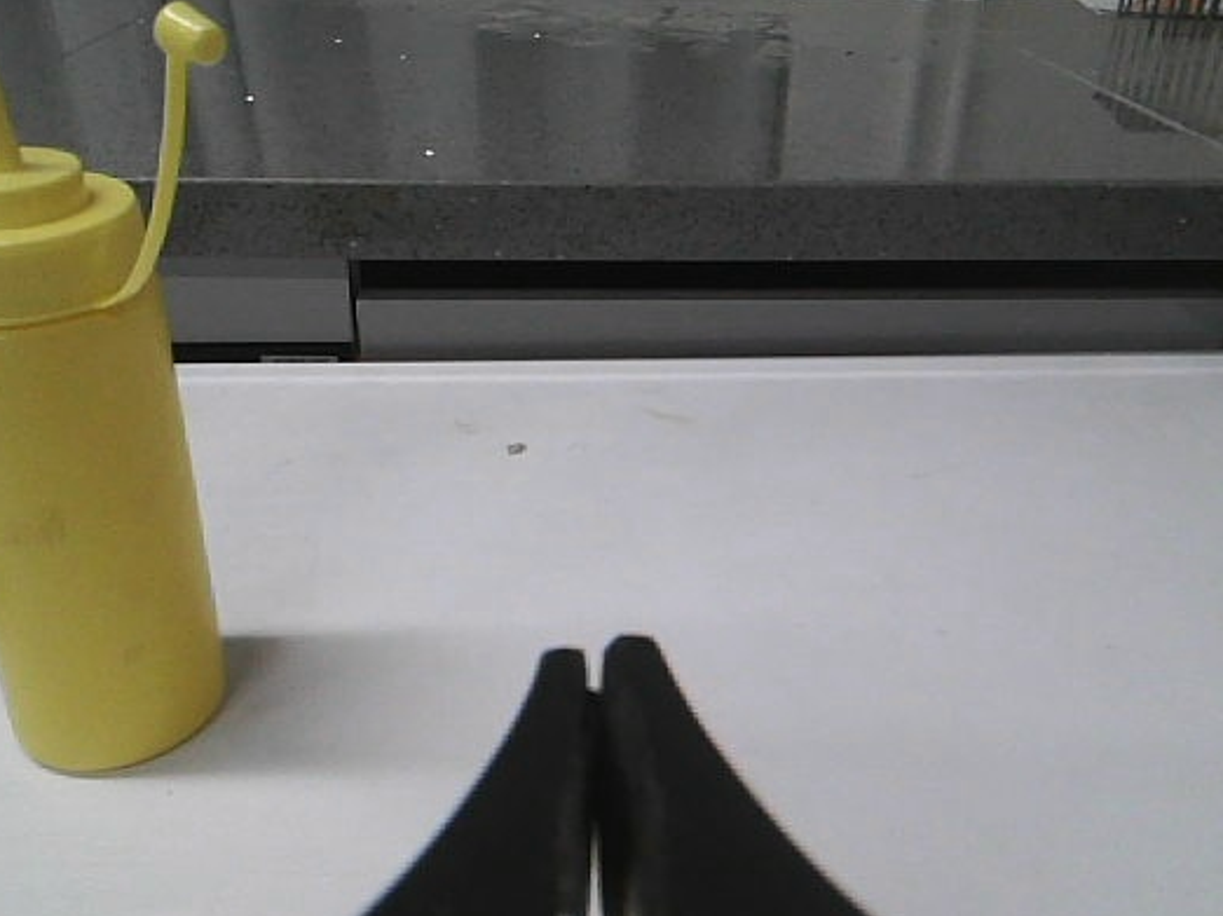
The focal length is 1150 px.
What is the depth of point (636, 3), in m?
1.03
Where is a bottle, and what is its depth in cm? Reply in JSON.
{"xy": [12, 256], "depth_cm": 26.9}
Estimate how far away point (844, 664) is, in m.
0.39
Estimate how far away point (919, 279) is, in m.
0.62
